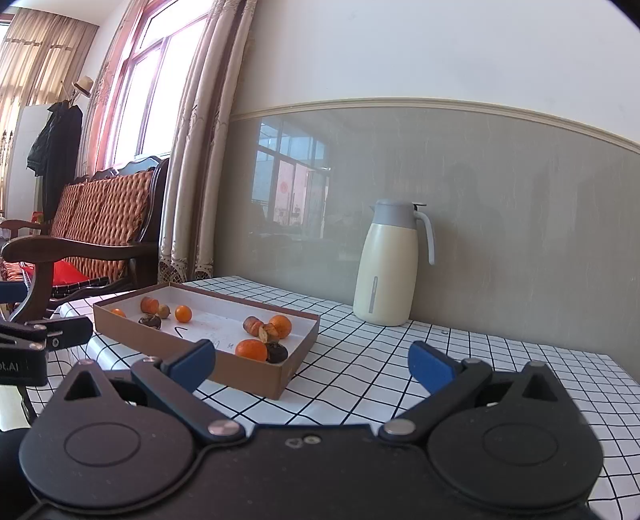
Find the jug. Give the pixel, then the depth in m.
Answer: (386, 268), 0.62 metres
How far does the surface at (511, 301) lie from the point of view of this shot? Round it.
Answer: 0.60 metres.
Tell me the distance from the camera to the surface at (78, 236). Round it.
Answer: 1.26 metres.
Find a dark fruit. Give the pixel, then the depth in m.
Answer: (277, 352), 0.41 metres
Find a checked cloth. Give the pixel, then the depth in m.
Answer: (400, 360), 0.47 metres
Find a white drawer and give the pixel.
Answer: White drawer not found.
